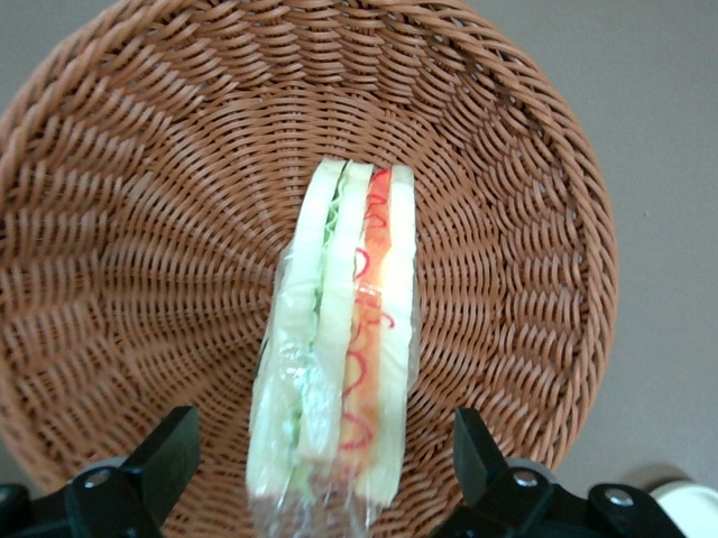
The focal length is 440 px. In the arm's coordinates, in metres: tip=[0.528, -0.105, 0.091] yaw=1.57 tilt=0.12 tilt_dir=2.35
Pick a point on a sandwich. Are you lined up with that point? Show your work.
Sandwich: at (342, 337)
Spot straight below the gripper: (329, 413)
Offset right in the image: about 0.005 m
Offset up in the image: about 0.030 m
Image right, in the arm's axes = (cos(yaw), sin(yaw)) = (cos(1.57), sin(1.57)) = (0.001, 1.000)
Image up, in the arm's axes = (-sin(yaw), cos(yaw)) = (-1.000, 0.001)
Move = offset right * image right + offset up * image up = 0.005 * (0.001, 1.000) + 0.030 * (-1.000, 0.001) = (-0.030, 0.005) m
New position = tip + move = (0.528, -0.105) + (-0.030, 0.005) = (0.498, -0.100) m
Distance to move = sqrt((-0.030)^2 + 0.005^2) = 0.030 m
Lined up (within 0.02 m)? 0.030 >= 0.02, so no
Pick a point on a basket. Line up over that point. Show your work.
Basket: at (136, 223)
Spot straight below the gripper: (329, 413)
Offset right in the image: about -0.099 m
Offset up in the image: about 0.075 m
Image right, in the arm's axes = (cos(yaw), sin(yaw)) = (cos(1.57), sin(1.57)) = (0.001, 1.000)
Image up, in the arm's axes = (-sin(yaw), cos(yaw)) = (-1.000, 0.001)
Move = offset right * image right + offset up * image up = -0.099 * (0.001, 1.000) + 0.075 * (-1.000, 0.001) = (-0.075, -0.099) m
New position = tip + move = (0.528, -0.105) + (-0.075, -0.099) = (0.453, -0.204) m
Distance to move = sqrt((-0.075)^2 + (-0.099)^2) = 0.124 m
Already lined up (within 0.02 m)? 0.124 >= 0.02, so no
